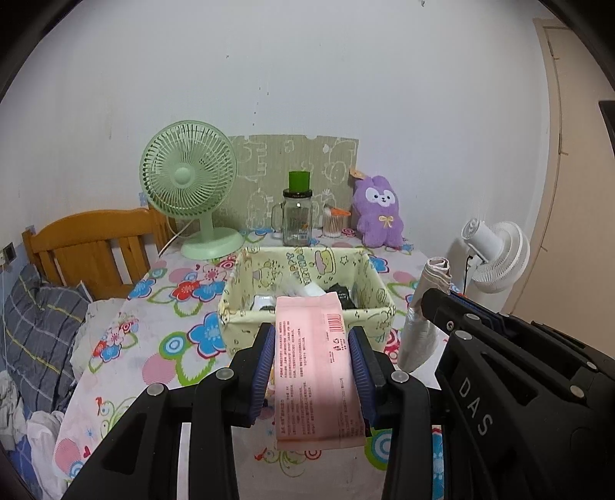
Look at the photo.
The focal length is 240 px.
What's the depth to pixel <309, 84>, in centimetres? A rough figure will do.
Roughly 51 cm.
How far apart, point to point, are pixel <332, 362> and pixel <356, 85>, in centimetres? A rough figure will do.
About 72 cm.
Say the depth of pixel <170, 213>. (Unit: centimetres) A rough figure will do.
The depth is 44 cm.
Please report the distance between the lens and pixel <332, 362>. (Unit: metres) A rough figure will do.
The depth is 0.11 m.
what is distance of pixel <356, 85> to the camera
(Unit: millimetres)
524 mm.
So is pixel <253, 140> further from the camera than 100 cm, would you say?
no
